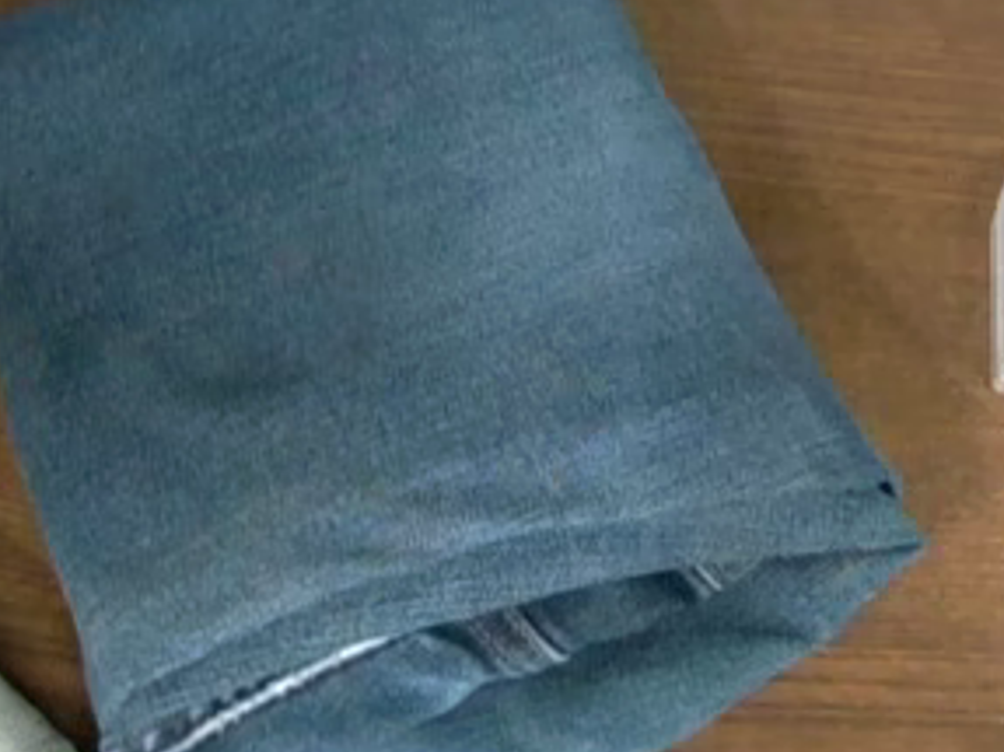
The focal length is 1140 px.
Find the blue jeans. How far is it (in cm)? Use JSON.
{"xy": [456, 477], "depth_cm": 25.5}
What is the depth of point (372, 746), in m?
0.271
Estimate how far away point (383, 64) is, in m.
0.300
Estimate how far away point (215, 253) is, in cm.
28.2
